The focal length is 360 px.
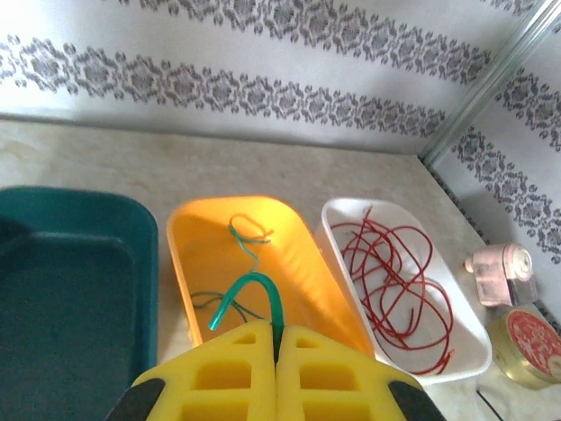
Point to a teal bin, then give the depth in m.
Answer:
(71, 282), 0.343 m

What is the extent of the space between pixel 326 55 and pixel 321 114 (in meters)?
0.112

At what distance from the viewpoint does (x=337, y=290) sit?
37.6cm

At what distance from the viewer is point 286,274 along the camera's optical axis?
44.1 centimetres

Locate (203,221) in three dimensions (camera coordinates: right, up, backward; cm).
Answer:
(-9.1, -1.3, -41.3)

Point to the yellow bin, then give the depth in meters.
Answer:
(194,265), 0.404 meters

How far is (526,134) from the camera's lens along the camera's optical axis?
0.664 meters

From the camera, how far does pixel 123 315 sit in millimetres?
340

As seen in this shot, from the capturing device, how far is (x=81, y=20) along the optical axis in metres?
0.425

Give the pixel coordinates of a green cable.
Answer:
[265,282]

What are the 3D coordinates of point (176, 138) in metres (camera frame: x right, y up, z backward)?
(-0.163, 0.113, -0.555)

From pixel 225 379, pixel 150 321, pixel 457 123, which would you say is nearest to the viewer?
pixel 225 379

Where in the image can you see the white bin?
(328, 219)

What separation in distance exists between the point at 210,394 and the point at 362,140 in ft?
2.408

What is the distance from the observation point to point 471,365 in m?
0.378

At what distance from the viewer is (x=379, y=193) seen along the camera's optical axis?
0.649 meters

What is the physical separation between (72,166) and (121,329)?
0.772 ft

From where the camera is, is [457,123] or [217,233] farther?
[457,123]

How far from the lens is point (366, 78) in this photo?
2.075ft

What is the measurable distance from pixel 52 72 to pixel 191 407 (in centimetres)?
53.5

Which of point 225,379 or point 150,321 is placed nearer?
point 225,379
